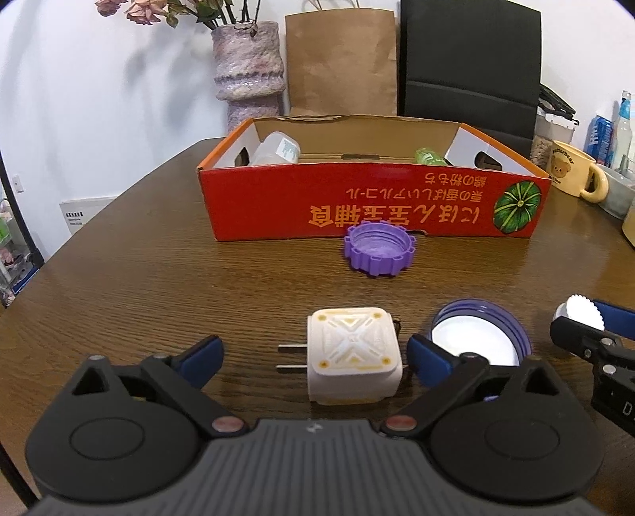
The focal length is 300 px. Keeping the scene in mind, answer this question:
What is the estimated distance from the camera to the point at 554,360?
14.5 centimetres

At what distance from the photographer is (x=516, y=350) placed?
0.498 ft

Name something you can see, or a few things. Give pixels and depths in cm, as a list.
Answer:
- white bottle (278,149): 27.0 cm
- red box (373,199): 23.2 cm

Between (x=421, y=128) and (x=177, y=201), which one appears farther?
(x=421, y=128)

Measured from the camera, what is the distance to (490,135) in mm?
424

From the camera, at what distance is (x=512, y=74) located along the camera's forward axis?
0.345m

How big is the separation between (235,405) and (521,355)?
170 mm

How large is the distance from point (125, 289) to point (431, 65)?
0.523m

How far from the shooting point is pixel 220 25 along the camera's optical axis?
39.2cm

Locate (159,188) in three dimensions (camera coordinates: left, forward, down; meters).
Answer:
(0.231, 0.384, -0.114)

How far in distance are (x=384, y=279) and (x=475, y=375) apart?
0.456ft

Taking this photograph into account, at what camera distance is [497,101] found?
38.4 cm

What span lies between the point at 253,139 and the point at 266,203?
201 mm

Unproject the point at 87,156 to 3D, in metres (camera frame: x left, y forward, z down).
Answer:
(0.745, 0.704, -0.353)

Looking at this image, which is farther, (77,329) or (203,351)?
(77,329)

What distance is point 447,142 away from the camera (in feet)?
1.353

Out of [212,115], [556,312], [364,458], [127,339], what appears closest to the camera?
[364,458]

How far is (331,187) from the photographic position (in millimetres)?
225
